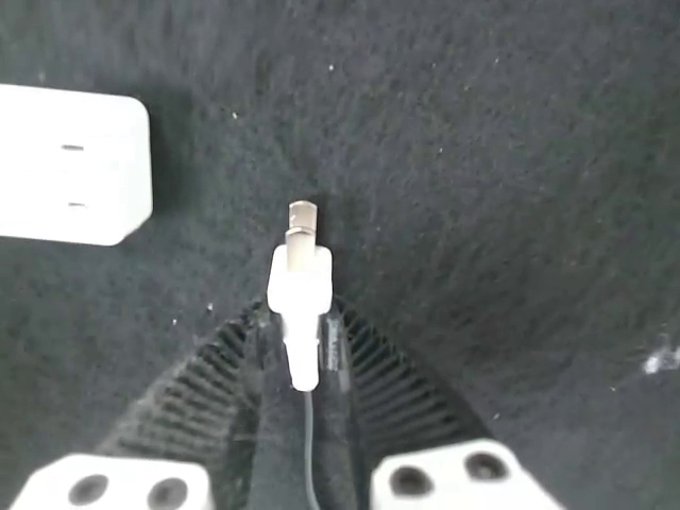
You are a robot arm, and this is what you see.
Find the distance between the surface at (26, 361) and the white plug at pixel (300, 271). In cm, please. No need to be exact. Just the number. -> 9
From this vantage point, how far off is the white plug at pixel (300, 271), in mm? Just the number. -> 113
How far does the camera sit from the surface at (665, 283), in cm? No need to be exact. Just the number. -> 12
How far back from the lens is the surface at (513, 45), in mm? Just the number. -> 102
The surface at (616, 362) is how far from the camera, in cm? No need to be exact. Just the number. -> 13
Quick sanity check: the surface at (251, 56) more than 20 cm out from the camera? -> no
